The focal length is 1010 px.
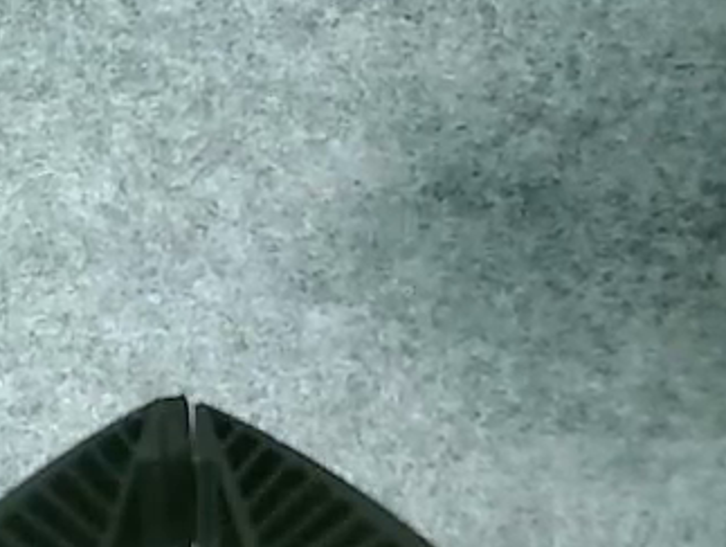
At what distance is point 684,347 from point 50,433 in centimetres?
11.8

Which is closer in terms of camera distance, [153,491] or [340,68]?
[153,491]

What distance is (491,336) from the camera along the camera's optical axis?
0.610 ft

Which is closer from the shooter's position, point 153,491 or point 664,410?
point 153,491

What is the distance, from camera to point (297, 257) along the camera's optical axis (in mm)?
186

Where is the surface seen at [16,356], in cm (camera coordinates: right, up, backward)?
(-6.7, -1.6, -19.1)

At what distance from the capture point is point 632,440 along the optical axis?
0.187m

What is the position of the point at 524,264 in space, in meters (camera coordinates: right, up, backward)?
(0.028, 0.002, -0.184)

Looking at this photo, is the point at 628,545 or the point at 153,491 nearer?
the point at 153,491

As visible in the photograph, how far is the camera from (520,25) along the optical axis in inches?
7.02

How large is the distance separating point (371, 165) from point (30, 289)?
2.73 inches

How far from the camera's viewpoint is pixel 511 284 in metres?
0.184

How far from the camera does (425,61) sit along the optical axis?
0.590ft

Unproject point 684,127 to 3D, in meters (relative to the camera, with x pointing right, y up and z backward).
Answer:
(0.054, 0.025, -0.179)

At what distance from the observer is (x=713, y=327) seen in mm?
184

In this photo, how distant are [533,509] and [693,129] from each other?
7.2 cm

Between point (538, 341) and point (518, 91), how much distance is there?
0.044m

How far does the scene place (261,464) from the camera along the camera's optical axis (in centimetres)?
11.7

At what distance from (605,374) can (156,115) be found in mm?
93

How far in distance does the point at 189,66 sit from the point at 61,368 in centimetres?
6.3

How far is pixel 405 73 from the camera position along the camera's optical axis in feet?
0.592
